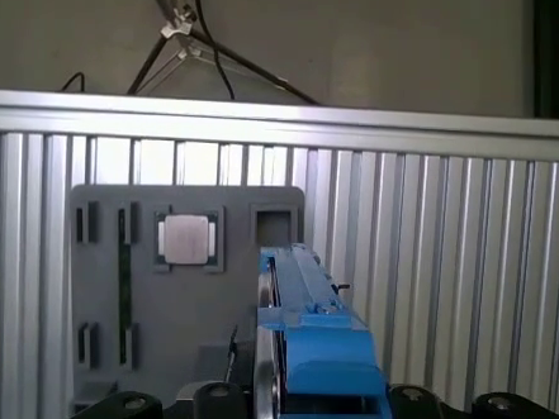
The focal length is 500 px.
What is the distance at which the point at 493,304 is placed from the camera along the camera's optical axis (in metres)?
0.468

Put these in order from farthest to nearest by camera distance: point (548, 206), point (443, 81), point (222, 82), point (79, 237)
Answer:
1. point (443, 81)
2. point (222, 82)
3. point (548, 206)
4. point (79, 237)

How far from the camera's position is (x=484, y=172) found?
46.6 cm

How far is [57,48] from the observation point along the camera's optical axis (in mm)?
1223

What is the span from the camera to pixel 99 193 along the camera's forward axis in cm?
43.0

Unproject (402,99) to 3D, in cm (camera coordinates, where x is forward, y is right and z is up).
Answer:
(127.4, 30.8, 27.7)

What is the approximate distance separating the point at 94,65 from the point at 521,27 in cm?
108.4

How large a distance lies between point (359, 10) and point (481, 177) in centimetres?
93.1

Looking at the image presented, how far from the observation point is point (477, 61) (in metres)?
1.286

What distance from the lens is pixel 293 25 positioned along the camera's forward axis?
1.253m

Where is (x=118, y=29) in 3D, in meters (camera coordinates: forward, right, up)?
(1.231, -0.402, 0.450)

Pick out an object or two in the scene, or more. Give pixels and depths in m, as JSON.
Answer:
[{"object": "disk", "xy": [265, 385], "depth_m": 0.120}, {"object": "fixture plate", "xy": [107, 279], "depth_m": 0.436}]

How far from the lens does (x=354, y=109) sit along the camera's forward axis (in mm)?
452

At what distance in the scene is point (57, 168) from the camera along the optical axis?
1.436 ft

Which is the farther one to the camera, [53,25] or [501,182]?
[53,25]

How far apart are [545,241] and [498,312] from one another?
7.9 cm

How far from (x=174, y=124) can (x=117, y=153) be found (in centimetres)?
5.7

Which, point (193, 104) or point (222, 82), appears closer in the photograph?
point (193, 104)
